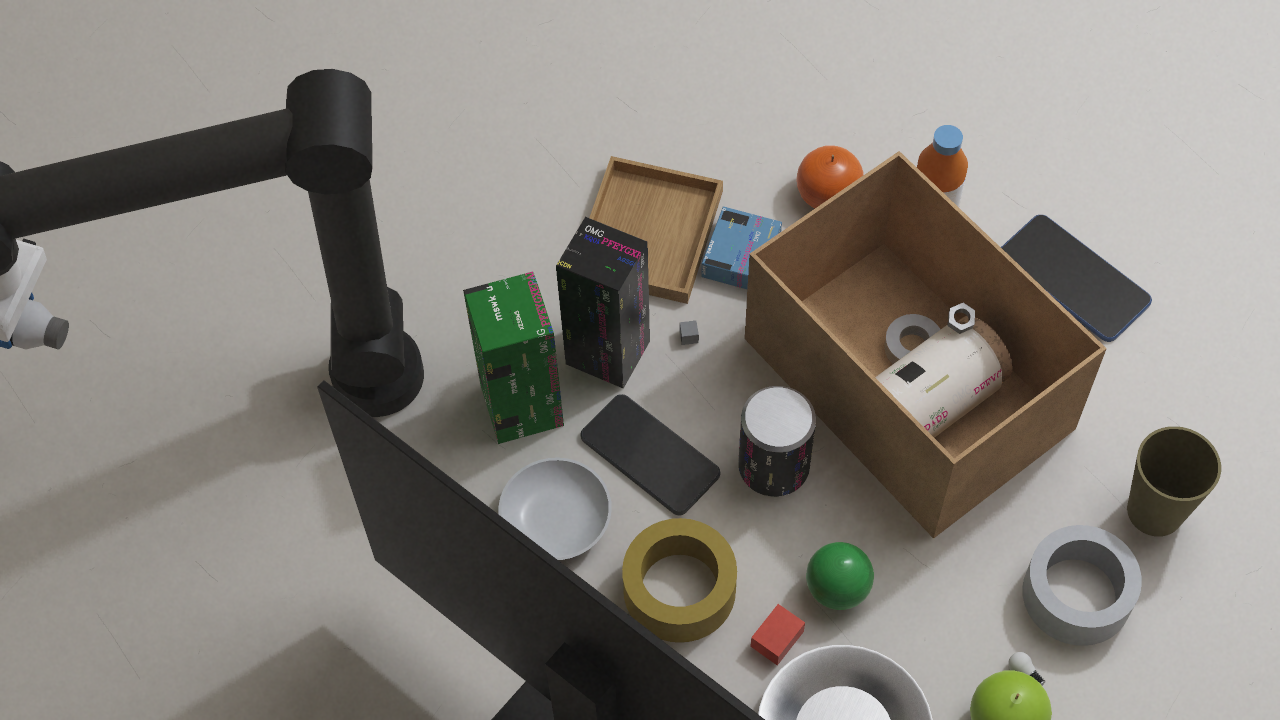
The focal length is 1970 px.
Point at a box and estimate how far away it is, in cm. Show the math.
Position in the image: (736, 245)
Edges: (727, 283), (753, 214)
Apparent size = sqrt((753 - 727)^2 + (283 - 214)^2) = 74 px
Actual size ≈ 8.4 cm
Depth = focal length * actual size / apparent size = 1970 * 8.4 / 74 = 223.6 cm
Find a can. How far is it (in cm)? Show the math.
Position in the image: (776, 440)
Edges: (740, 438), (812, 444)
Apparent size = sqrt((812 - 740)^2 + (444 - 438)^2) = 72 px
Actual size ≈ 7.1 cm
Depth = focal length * actual size / apparent size = 1970 * 7.1 / 72 = 194.3 cm
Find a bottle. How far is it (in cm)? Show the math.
Position in the image: (39, 328)
Edges: (19, 320), (64, 341)
Apparent size = sqrt((64 - 19)^2 + (341 - 320)^2) = 50 px
Actual size ≈ 4.7 cm
Depth = focal length * actual size / apparent size = 1970 * 4.7 / 50 = 185.2 cm
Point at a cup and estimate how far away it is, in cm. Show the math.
Position in the image: (1174, 475)
Edges: (1129, 518), (1203, 437)
Apparent size = sqrt((1203 - 1129)^2 + (518 - 437)^2) = 110 px
Actual size ≈ 11.2 cm
Depth = focal length * actual size / apparent size = 1970 * 11.2 / 110 = 200.6 cm
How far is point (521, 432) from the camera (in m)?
2.047
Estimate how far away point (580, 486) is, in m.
2.019
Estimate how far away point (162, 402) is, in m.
2.085
